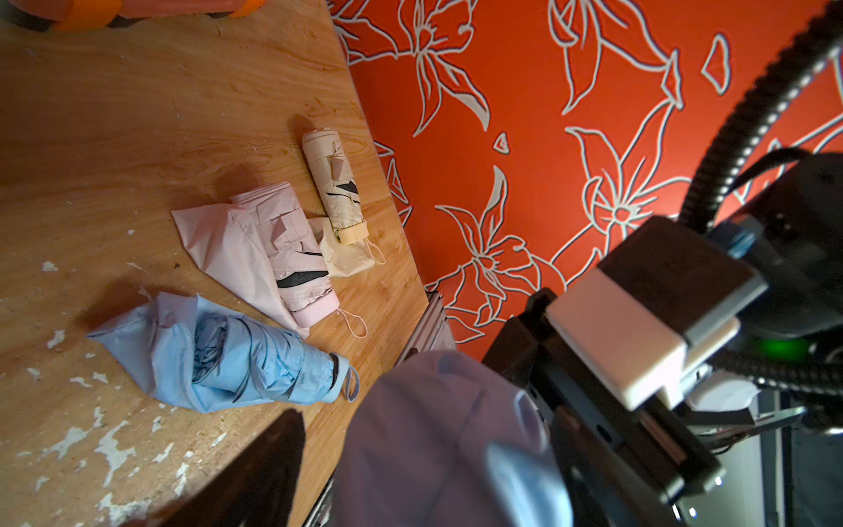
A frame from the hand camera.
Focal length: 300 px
> A crop window is centered on the loose blue sleeve at (137, 337). To re-center it on the pale pink umbrella at (296, 265), which way should it slide, left or right?
right
> Pulled directly away from the camera, would the cream umbrella at (335, 183) lead the way ahead of the light blue umbrella at (246, 361)?
yes
> Viewed in portrait after a clockwise quarter-turn, does the flattened pink sleeve at (219, 241) lie toward the bottom or top?
top
> Were the pale pink umbrella at (296, 265) and the loose blue sleeve at (137, 337) swapped, would the camera then see the pale pink umbrella at (296, 265) to the right or left of the loose blue sleeve at (137, 337)?
left
> Suppose the arm on whichever side of the frame is closer handles the light blue umbrella at (246, 361). Is that the right-side arm?
no
> With pixel x increasing to the right, is the light blue umbrella at (246, 361)'s x-coordinate minus the image centre's x negative or positive?
negative
